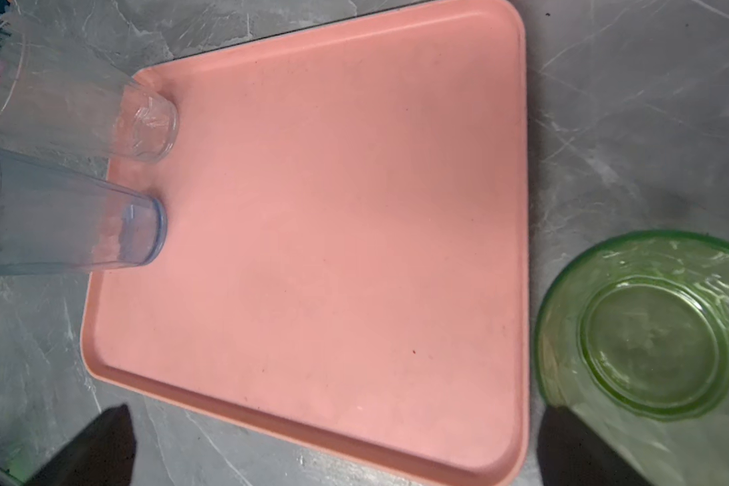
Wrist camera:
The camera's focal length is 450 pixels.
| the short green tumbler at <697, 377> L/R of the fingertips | right |
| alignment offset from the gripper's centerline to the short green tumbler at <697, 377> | right 170 mm; down 81 mm |
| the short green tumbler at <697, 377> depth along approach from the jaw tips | 84 mm |
